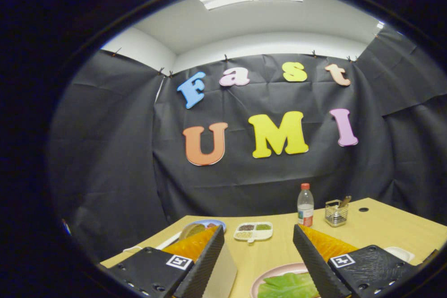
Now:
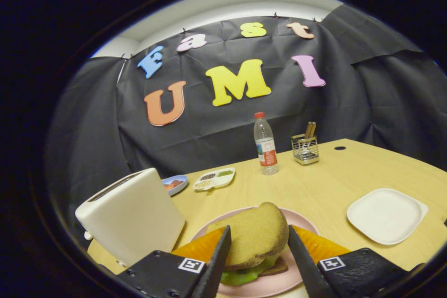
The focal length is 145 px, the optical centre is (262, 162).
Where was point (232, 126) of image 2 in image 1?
[269, 179]
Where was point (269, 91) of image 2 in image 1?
[306, 149]
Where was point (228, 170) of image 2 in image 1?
[265, 224]
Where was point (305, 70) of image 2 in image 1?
[341, 127]
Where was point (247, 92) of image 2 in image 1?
[286, 148]
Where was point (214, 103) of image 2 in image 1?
[254, 154]
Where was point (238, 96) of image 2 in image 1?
[278, 151]
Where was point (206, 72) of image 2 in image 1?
[249, 119]
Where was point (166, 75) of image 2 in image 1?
[207, 111]
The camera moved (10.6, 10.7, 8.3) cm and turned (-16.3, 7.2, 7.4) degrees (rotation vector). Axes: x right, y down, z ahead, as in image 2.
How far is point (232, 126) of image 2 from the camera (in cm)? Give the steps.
Match in image 1: (269, 179)
Lens distortion: too large to triangulate
Depth by eye: about 79.9 cm
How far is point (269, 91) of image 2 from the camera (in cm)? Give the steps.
Match in image 1: (306, 149)
Lens distortion: too large to triangulate
Depth by eye: about 77.5 cm
